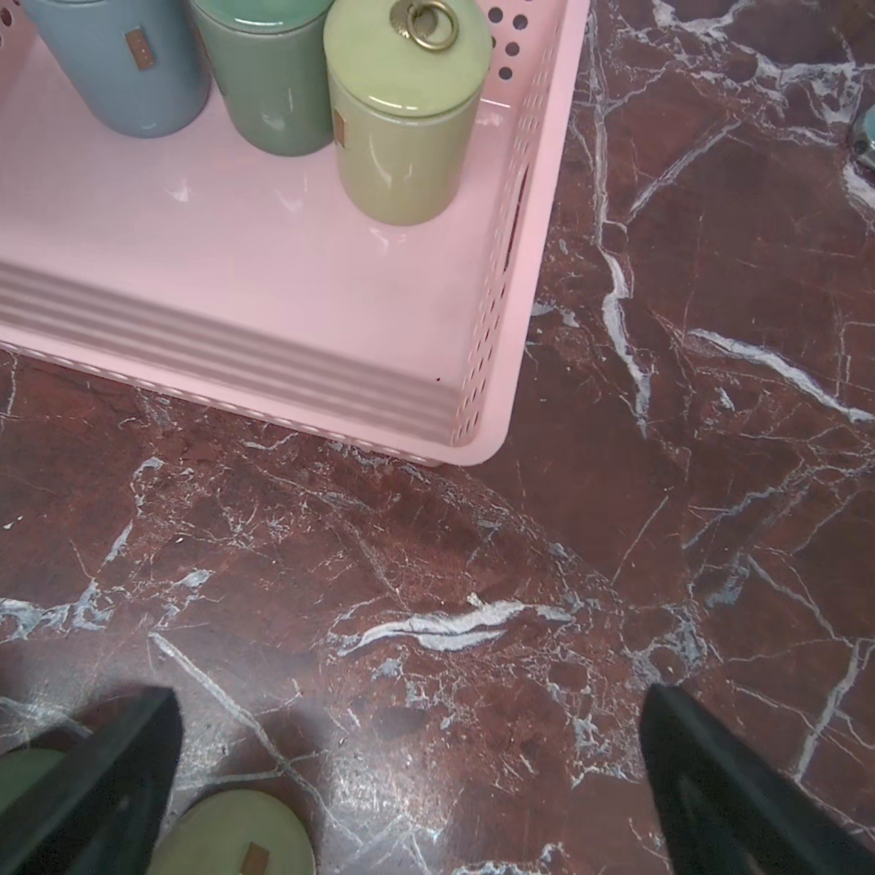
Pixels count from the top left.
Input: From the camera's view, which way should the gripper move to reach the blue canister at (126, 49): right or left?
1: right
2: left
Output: 2
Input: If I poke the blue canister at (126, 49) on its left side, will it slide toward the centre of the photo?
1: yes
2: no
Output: 1
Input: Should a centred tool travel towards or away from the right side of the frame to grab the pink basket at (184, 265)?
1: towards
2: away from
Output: 2
